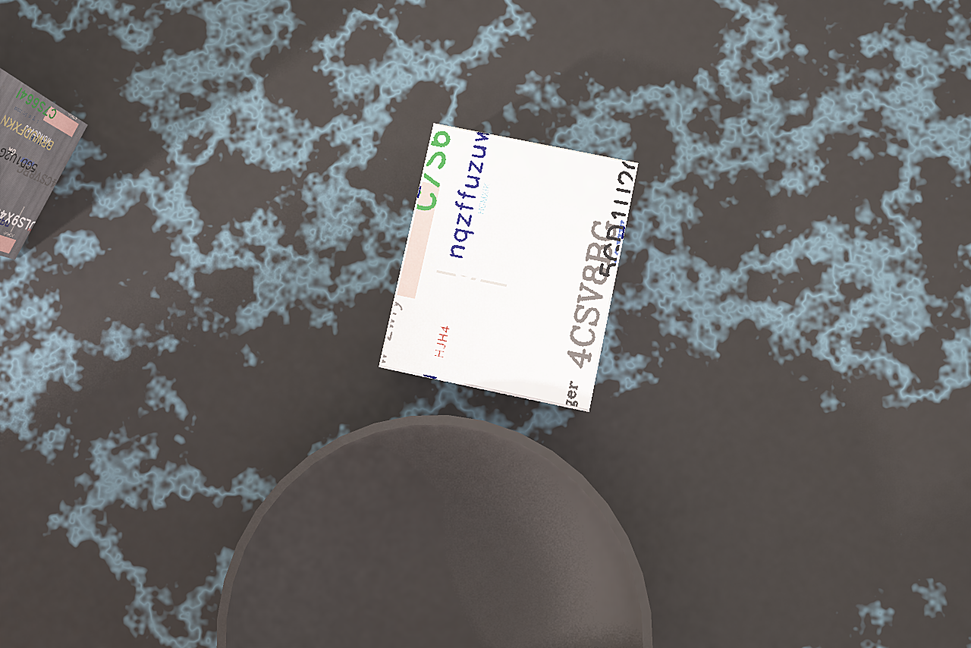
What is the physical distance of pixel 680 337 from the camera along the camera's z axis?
0.277 meters

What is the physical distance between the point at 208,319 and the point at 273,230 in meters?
0.042

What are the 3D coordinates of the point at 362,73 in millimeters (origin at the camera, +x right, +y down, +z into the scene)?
(-48, -99, 291)

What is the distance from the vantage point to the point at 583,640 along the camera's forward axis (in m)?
0.256

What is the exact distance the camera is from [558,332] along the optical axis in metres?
0.251

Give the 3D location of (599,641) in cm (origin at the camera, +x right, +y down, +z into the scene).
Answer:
(3.9, 10.8, 25.2)

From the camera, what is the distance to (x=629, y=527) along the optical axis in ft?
0.888

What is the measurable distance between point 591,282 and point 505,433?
0.195 ft

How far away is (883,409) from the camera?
272 mm

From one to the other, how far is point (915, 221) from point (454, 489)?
0.199 metres

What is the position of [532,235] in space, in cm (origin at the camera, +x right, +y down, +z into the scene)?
(1.6, -3.0, 25.5)

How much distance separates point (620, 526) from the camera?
234 mm

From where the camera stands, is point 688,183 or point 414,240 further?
point 688,183

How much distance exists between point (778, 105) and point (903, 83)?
0.049 meters

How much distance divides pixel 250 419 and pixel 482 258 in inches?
4.25

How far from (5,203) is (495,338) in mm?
186

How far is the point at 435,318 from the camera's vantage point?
0.253 meters

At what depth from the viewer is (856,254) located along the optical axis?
0.278 m

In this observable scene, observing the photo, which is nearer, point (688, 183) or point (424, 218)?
point (424, 218)

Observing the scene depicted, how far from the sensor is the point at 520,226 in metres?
0.255
